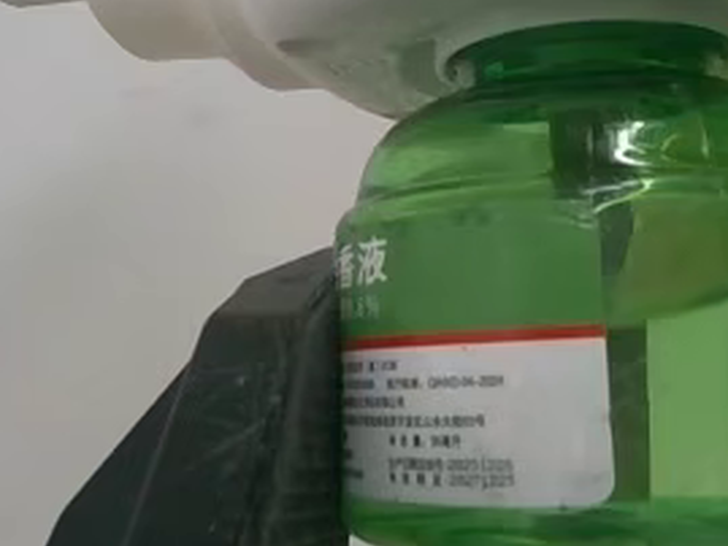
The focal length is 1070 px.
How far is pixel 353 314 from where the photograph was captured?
0.268 feet

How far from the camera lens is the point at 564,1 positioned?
0.066m

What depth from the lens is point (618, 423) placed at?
2.66 inches

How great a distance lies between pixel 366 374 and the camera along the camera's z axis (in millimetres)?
80

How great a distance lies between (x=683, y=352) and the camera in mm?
67

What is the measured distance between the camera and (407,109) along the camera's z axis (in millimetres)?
92

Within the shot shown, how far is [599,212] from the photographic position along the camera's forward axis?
0.069 meters

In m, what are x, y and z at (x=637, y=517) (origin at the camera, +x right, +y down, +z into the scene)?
(0.017, 0.015, 0.067)

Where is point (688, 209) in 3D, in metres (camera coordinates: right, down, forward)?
(0.021, -0.004, 0.068)

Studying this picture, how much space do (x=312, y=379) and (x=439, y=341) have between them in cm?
1.0

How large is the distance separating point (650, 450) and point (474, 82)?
30mm

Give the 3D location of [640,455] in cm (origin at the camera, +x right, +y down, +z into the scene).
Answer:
(1.8, 1.2, 6.7)

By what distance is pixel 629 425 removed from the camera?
0.221ft

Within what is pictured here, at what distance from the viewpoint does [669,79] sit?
7.2 cm
